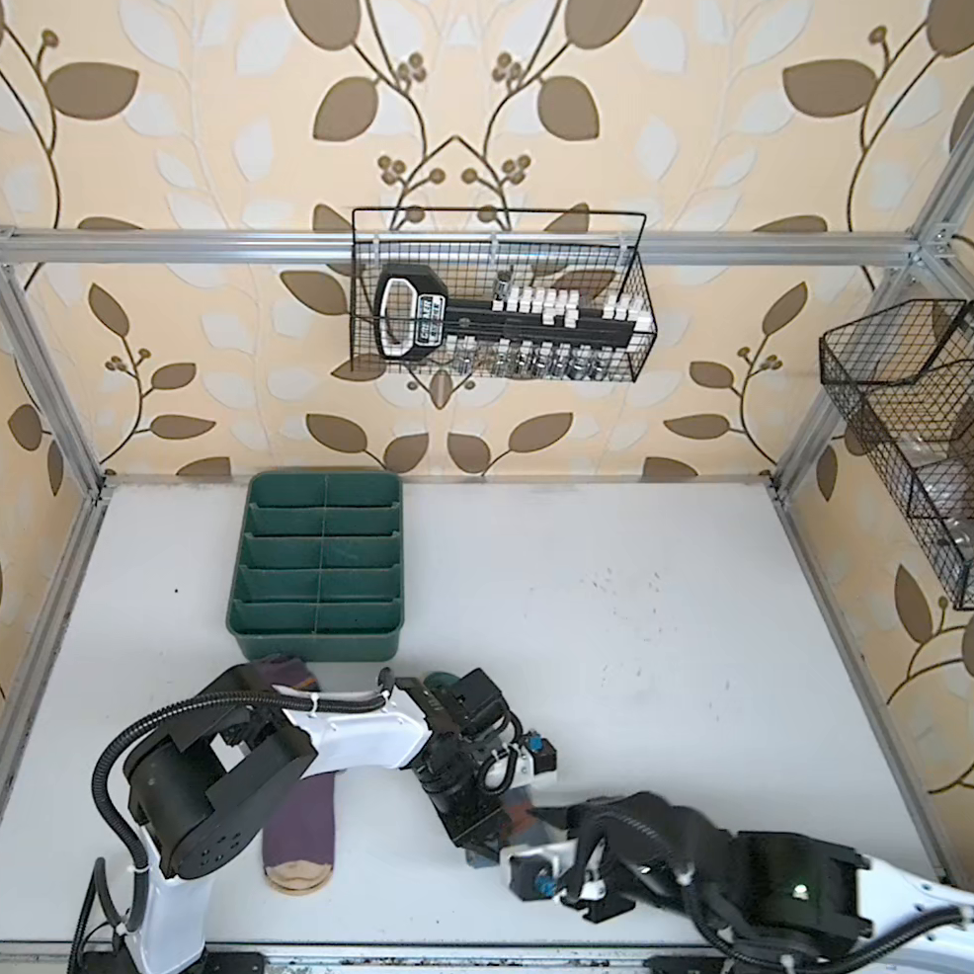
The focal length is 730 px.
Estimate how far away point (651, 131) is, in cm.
84.2
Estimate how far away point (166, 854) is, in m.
0.50
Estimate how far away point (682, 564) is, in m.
1.11
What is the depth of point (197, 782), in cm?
50.3
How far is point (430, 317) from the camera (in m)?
0.85
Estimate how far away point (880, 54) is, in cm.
78.3
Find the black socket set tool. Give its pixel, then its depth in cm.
(416, 318), 85.2 cm
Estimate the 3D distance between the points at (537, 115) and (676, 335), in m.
0.38
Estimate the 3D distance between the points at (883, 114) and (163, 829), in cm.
104.4
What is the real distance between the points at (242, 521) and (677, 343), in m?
0.68
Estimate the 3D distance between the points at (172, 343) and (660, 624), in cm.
81.8
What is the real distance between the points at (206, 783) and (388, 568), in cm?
55.1
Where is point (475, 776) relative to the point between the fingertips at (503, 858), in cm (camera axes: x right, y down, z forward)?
-3.7, -10.7, -4.5
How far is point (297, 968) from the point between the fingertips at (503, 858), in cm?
25.2
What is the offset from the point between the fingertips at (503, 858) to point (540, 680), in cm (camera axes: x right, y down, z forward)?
8.6, -16.8, 21.2
